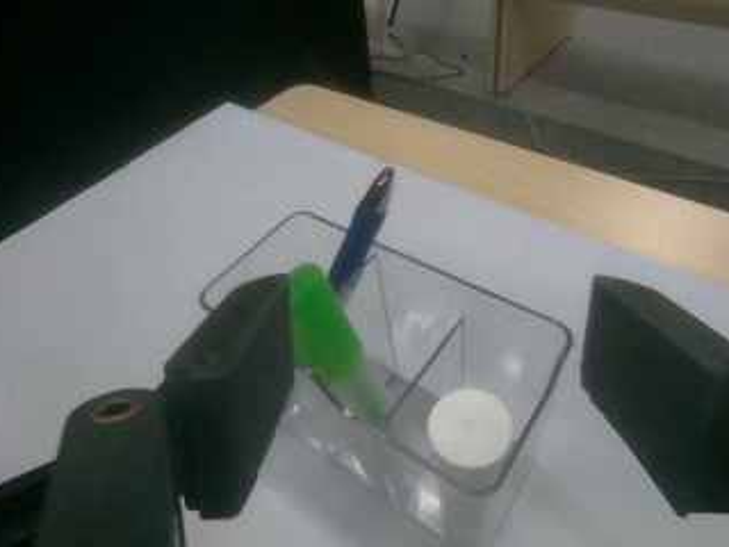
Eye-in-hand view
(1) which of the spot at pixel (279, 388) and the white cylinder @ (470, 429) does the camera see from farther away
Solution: The white cylinder @ (470, 429).
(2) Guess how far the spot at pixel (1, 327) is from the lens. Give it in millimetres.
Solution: ~342 mm.
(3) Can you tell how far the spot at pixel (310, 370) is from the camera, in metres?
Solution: ~0.172 m.
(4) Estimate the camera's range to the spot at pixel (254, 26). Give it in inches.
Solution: ~42.8 in.
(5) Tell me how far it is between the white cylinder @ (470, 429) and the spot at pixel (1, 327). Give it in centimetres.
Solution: ~33.3 cm.
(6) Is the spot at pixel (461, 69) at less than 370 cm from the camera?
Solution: Yes.
